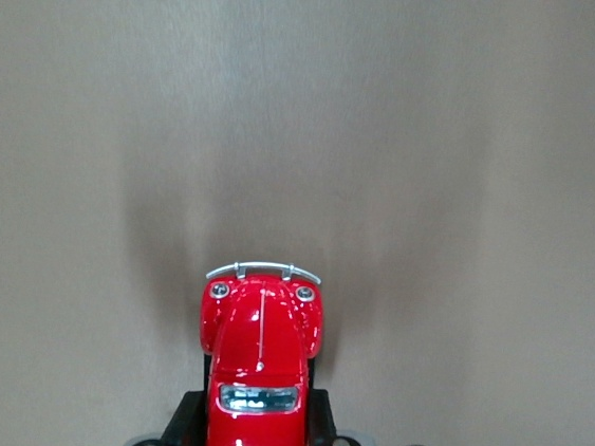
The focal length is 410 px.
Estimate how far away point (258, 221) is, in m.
0.158
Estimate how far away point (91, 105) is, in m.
0.150
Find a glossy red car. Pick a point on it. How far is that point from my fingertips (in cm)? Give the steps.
Where the fingertips would meet: pixel (256, 413), depth ≈ 16.4 cm
Glossy red car: pixel (261, 314), depth ≈ 13.7 cm
Ahead = object depth - fingertip depth = 13.7 - 16.4 = -2.7 cm
Right of the fingertips ≈ 0.3 cm
Down from the fingertips ≈ -4.4 cm
Total distance = sqrt(ahead^2 + right^2 + down^2) = sqrt((-2.7)^2 + 0.3^2 + (-4.4)^2) = 5.2 cm
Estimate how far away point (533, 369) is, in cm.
17.1
